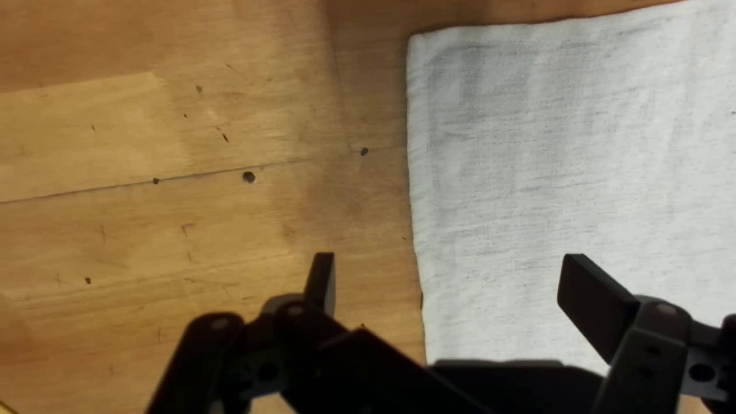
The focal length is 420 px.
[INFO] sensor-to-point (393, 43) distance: 286 mm
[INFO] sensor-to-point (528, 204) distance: 340 mm
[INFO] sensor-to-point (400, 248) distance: 352 mm
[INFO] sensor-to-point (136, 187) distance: 321 mm
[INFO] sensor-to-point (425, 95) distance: 299 mm
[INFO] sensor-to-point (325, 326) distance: 108 mm
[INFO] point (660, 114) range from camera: 313 mm
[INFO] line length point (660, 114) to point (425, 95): 177 mm
